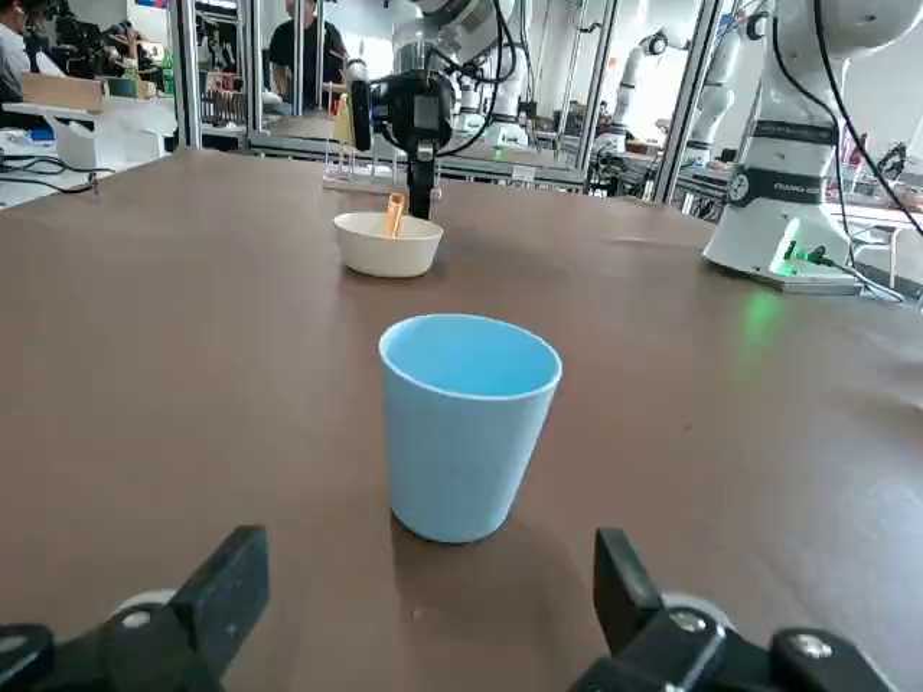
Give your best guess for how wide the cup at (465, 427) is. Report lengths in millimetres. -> 65 millimetres
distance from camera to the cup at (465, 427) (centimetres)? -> 20.7 centimetres
